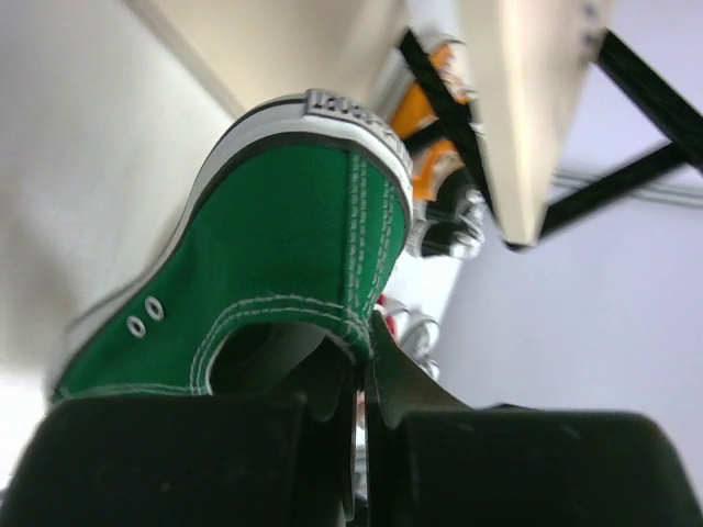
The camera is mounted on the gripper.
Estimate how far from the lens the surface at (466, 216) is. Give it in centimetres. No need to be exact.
74 cm.

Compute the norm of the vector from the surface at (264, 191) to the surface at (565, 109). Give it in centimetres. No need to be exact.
31 cm.

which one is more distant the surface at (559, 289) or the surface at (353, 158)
The surface at (559, 289).

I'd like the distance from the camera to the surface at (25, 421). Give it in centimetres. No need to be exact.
28 cm.

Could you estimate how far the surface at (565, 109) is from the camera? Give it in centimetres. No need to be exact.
33 cm.

